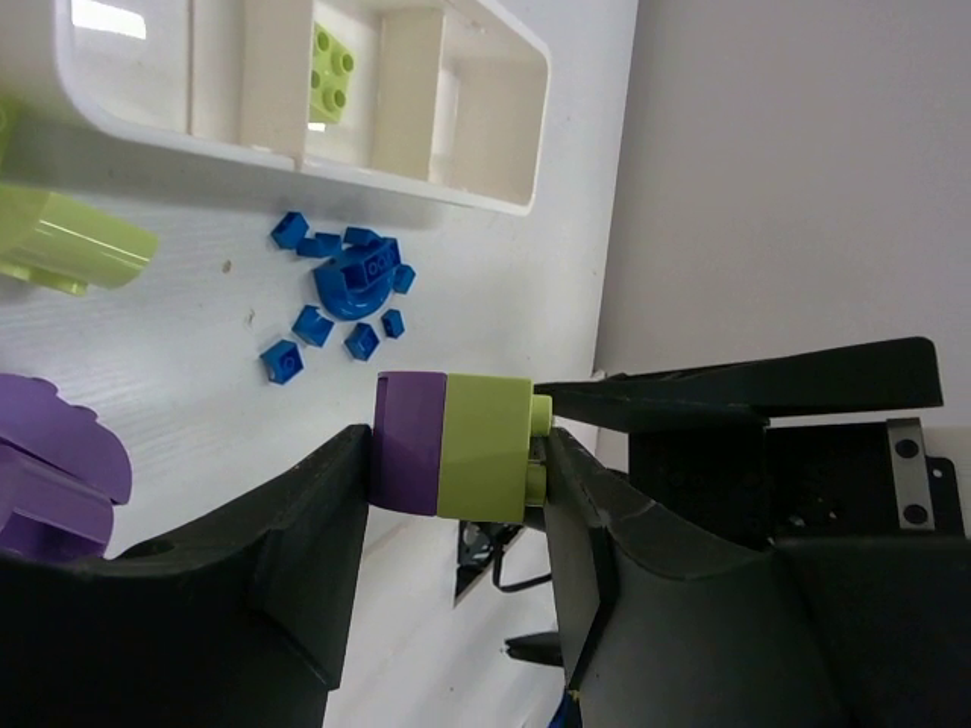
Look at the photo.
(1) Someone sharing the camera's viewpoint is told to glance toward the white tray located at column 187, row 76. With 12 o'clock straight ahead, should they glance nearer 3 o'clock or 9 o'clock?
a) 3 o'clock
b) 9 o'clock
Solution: b) 9 o'clock
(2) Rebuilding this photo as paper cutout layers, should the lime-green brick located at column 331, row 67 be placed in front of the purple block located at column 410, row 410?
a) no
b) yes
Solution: a) no
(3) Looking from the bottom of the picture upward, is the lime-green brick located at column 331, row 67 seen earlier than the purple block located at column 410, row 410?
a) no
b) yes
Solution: a) no
